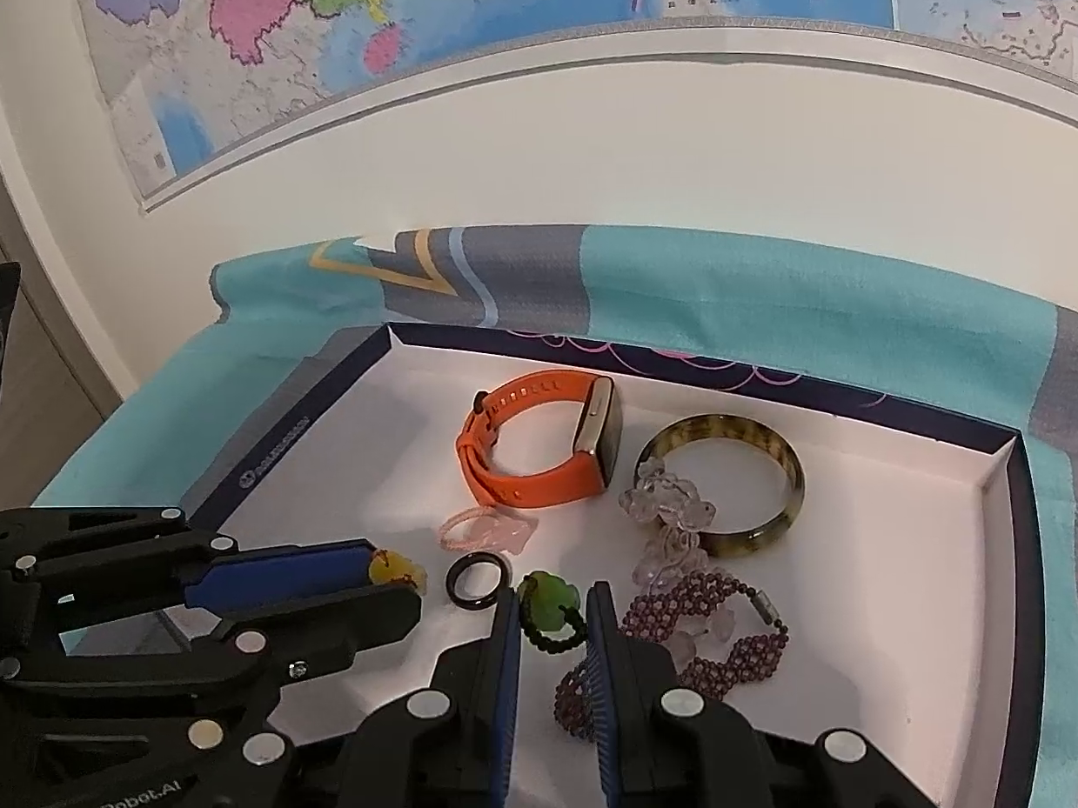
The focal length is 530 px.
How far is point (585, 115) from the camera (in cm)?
23.0
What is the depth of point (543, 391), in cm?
23.2
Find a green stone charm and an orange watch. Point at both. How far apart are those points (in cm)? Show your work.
Green stone charm: pixel (546, 597), depth ≈ 13.0 cm
Orange watch: pixel (539, 453), depth ≈ 21.7 cm
Offset in the image plane ≈ 3.9 cm
Depth offset = 21.7 − 13.0 = 8.7 cm
Total distance = √(offset in the image plane² + depth offset²) = √(3.9² + 8.7²) = 9.5 cm
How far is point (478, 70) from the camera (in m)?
0.232
